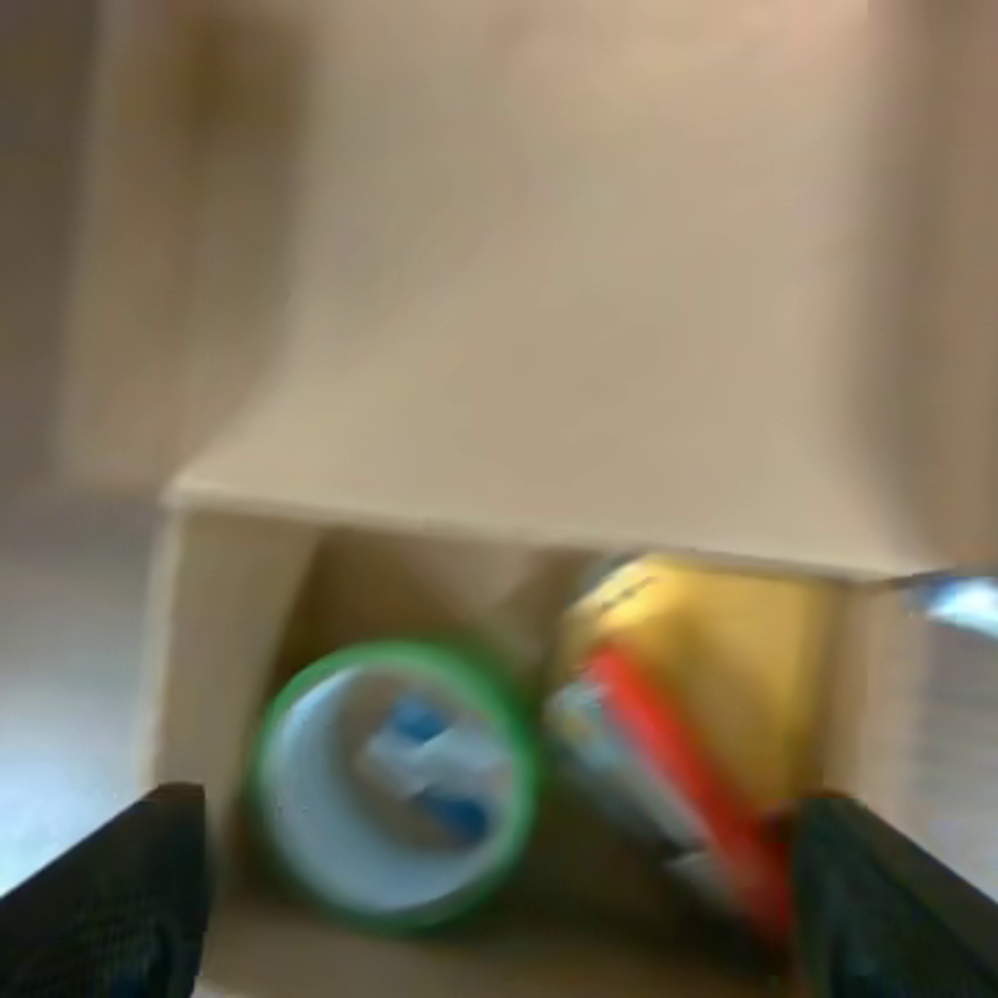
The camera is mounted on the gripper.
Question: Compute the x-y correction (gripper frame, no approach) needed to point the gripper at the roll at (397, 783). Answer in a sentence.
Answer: Aligning the claw with the roll at (397, 783) in the gripper frame takes 4.0 cm left and 15.7 cm down.

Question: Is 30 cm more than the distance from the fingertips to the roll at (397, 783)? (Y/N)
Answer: Y

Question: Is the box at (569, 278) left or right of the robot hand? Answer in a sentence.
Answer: For alignment with the box at (569, 278), the direction of travel is right.

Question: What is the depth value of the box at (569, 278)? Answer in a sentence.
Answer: The range from the camera to the box at (569, 278) is 21.9 cm.

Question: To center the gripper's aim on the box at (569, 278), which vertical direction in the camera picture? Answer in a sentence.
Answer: In this camera frame, the fingers aim at the box at (569, 278) once they move up.

